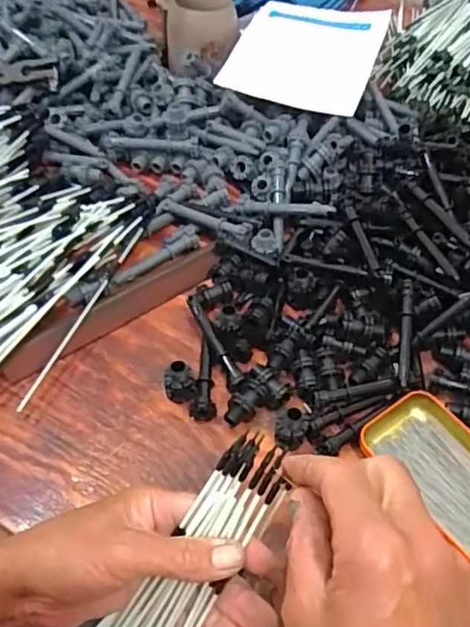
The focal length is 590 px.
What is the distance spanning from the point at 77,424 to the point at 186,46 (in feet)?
1.591

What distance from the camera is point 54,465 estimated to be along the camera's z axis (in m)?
0.448

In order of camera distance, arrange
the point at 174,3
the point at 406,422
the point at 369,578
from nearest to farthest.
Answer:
the point at 369,578 → the point at 406,422 → the point at 174,3

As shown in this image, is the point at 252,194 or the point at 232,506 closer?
the point at 232,506

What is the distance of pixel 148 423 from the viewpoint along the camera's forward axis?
0.471 m

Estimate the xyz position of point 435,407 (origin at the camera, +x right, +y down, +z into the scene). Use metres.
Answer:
(0.163, 0.077, 0.467)

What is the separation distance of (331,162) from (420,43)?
1.019 feet

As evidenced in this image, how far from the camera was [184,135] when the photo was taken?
2.220 feet

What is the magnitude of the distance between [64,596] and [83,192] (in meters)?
0.400

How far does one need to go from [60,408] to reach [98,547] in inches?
7.90

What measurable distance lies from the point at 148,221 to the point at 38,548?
1.148 ft

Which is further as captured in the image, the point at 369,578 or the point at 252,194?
the point at 252,194

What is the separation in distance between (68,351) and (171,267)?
127 millimetres

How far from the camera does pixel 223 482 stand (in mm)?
328

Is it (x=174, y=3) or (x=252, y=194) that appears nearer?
(x=252, y=194)

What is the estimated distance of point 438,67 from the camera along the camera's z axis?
30.28 inches

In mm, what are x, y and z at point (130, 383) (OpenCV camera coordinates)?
(-86, 61, 499)

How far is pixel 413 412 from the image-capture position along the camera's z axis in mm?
471

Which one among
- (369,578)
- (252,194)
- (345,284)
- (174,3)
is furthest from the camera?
(174,3)

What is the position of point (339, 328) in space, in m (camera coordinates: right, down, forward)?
(0.091, 0.015, 0.504)

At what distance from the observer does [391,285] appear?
52.2 cm

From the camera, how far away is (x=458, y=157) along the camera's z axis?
1.961 feet

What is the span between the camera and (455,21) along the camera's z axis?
0.845m
